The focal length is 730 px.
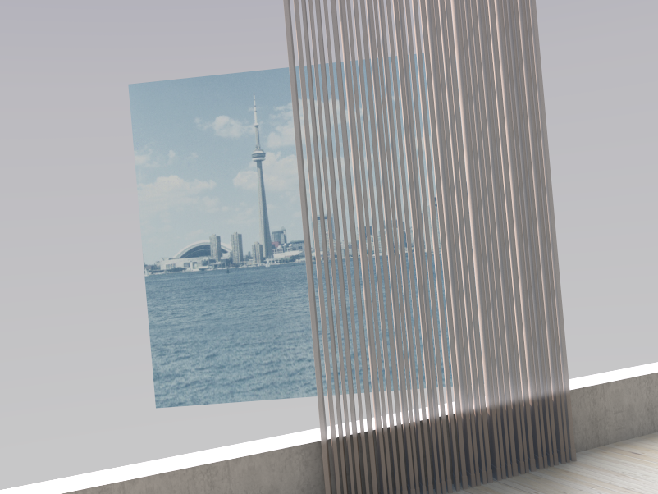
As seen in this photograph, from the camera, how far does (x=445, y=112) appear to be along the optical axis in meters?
2.72

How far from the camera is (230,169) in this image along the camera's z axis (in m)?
32.7

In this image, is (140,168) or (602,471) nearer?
(602,471)

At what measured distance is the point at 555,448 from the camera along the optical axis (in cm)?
285

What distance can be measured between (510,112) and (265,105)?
100 feet

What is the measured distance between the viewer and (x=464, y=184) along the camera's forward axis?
273 centimetres

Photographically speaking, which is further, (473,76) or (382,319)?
(473,76)

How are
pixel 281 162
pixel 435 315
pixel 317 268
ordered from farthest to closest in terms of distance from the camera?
pixel 281 162 > pixel 435 315 > pixel 317 268

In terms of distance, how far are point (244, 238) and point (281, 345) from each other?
5.08 metres

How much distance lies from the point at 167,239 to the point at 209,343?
16.6ft

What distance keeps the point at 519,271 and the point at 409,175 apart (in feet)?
2.05

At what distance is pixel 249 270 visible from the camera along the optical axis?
3257 cm

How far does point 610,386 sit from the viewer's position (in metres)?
3.10

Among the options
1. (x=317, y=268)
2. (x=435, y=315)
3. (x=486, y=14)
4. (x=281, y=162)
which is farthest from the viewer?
(x=281, y=162)

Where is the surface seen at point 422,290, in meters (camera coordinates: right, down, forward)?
(0.34, 0.16, 2.62)

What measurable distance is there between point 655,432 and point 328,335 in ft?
95.9

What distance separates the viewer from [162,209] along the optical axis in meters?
32.9

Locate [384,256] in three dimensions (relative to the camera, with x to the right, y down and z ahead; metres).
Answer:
(0.20, 0.03, 2.56)

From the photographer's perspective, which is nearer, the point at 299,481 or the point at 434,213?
the point at 299,481

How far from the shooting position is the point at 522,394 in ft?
9.37

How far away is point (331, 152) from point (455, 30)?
753mm

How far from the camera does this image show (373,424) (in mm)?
2680

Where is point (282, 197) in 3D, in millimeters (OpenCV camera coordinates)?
(-2067, -2213, 32515)
